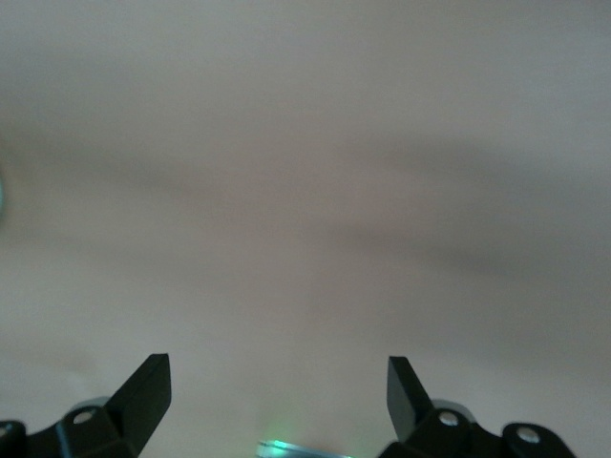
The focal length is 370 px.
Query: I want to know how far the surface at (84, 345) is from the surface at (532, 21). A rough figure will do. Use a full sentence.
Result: As the crow flies, the surface at (84, 345) to the surface at (532, 21) is 73 cm.
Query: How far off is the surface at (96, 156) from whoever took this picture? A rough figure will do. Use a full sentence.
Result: From the lens, the surface at (96, 156) is about 45 cm away.
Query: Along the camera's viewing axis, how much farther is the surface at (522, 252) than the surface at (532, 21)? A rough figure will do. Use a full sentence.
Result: The extra depth of the surface at (522, 252) over the surface at (532, 21) is 10 cm.
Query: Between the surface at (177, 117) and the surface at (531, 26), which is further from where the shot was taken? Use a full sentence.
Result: Given the surface at (531, 26) and the surface at (177, 117), the farther one from the lens is the surface at (177, 117).
